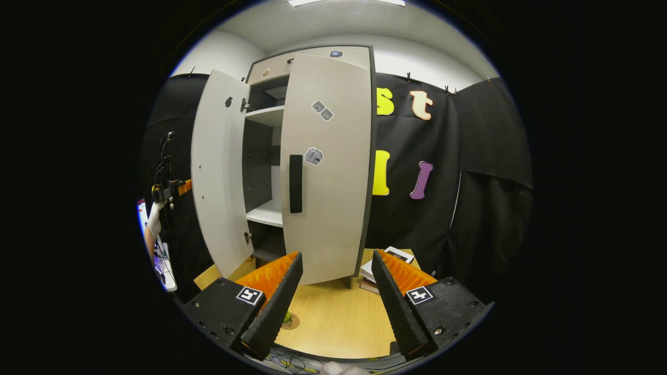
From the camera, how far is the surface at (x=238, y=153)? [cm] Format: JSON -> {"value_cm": 51.8}
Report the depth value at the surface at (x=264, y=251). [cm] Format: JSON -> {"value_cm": 66.6}
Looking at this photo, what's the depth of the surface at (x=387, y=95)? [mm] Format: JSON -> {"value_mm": 770}
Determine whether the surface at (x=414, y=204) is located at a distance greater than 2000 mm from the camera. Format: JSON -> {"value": false}
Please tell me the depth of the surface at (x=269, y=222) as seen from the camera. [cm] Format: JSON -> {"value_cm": 59.3}
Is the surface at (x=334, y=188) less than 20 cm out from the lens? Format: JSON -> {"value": false}
